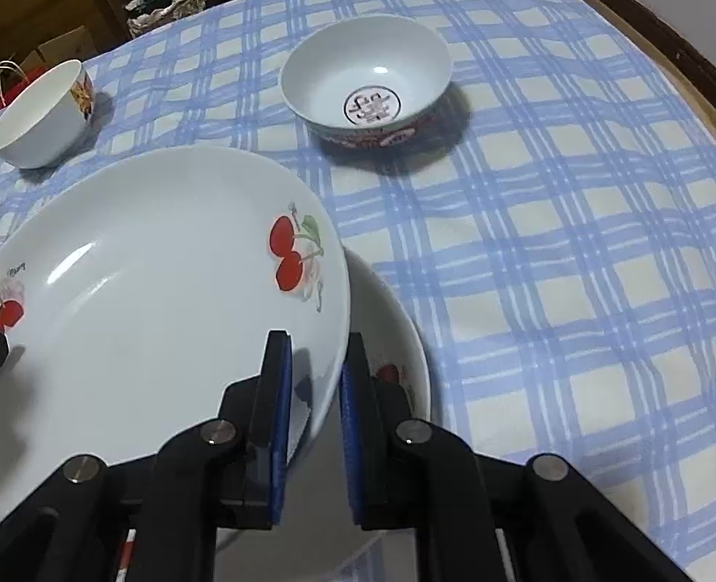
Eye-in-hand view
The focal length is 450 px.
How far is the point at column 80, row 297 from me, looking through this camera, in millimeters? around 179 millimeters
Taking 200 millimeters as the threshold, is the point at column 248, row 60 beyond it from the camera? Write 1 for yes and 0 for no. 1
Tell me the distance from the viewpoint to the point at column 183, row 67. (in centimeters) around 40 centimeters
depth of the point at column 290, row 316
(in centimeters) around 15 centimeters
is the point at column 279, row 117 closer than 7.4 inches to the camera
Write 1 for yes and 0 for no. 0
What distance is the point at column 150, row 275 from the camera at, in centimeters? around 18 centimeters
